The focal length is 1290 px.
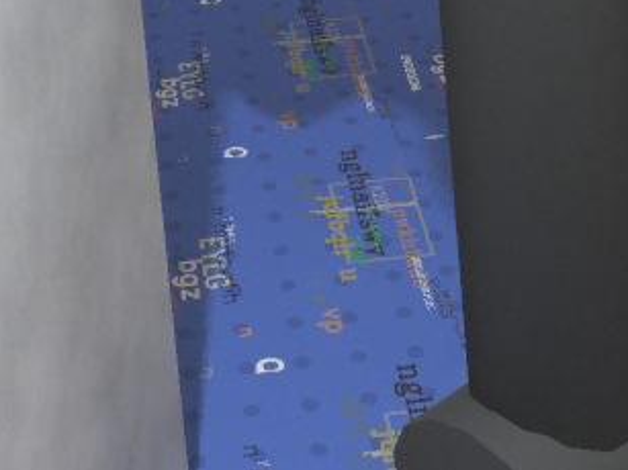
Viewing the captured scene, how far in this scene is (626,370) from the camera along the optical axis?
19.08 inches

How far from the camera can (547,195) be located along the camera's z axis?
437 millimetres

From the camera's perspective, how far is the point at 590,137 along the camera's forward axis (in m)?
0.426

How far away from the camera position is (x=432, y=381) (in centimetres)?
82.7
